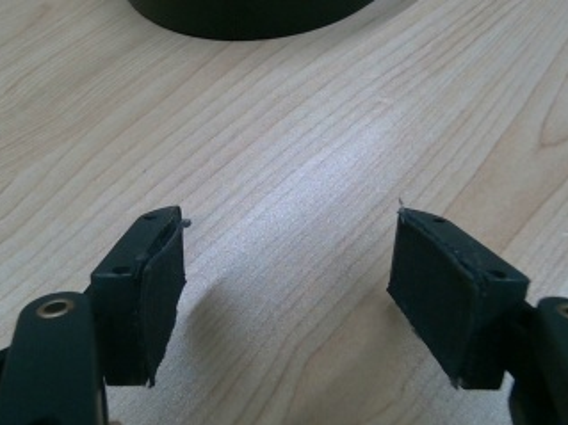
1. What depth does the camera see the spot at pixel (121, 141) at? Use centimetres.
approx. 14.4 cm
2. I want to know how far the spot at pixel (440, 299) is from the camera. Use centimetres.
approx. 7.7 cm
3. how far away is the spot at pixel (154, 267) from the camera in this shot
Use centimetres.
approx. 7.2 cm
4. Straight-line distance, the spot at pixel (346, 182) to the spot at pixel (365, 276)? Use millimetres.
approx. 33 mm
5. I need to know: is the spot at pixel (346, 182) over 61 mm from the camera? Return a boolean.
true
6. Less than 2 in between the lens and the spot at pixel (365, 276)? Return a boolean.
false
